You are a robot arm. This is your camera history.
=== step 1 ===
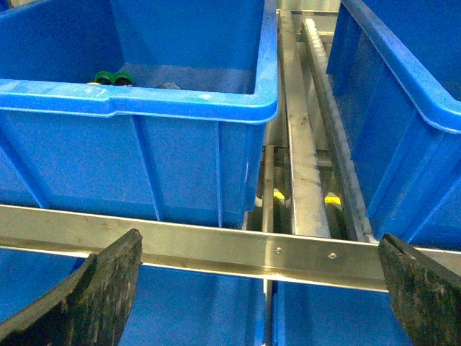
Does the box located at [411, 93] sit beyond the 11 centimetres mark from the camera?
Yes.
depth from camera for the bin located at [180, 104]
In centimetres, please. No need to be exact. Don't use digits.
Twenty centimetres.
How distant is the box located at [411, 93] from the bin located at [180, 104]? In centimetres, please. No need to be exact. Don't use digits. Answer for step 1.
Eighteen centimetres.
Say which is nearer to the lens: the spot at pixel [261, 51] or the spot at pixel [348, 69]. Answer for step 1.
The spot at pixel [261, 51].
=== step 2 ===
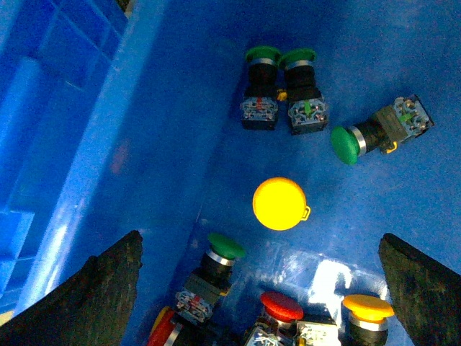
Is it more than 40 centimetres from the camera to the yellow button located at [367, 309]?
No.
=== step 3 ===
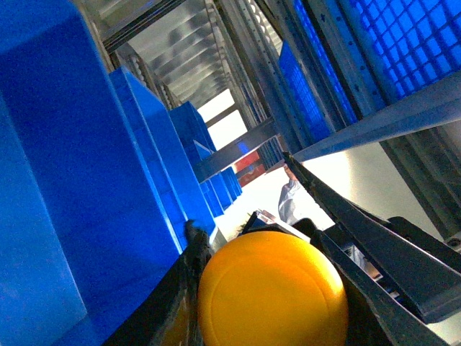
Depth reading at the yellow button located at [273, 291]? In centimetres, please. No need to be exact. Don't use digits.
Seven centimetres.
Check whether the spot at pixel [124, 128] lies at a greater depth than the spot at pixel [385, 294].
Yes.
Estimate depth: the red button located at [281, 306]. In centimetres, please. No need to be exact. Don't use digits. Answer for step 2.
Twenty-three centimetres.
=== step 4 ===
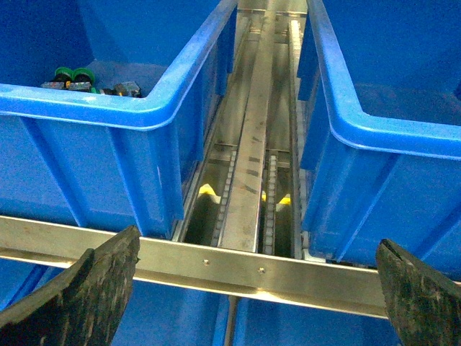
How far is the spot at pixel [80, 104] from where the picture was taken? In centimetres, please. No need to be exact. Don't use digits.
Eighteen centimetres.
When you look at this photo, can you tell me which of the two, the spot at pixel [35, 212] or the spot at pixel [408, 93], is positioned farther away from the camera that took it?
The spot at pixel [408, 93].
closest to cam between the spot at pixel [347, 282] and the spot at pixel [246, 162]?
The spot at pixel [347, 282].
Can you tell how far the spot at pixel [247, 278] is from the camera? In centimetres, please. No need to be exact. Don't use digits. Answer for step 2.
Twenty-seven centimetres.
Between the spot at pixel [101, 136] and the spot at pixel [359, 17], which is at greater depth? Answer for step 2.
The spot at pixel [359, 17].
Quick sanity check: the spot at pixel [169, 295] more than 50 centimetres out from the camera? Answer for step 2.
No.
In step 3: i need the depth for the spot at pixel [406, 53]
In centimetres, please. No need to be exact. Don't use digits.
Thirty-three centimetres.
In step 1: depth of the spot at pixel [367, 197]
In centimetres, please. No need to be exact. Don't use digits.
Thirty-three centimetres.
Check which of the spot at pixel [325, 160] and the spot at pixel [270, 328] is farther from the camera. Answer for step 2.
The spot at pixel [325, 160].
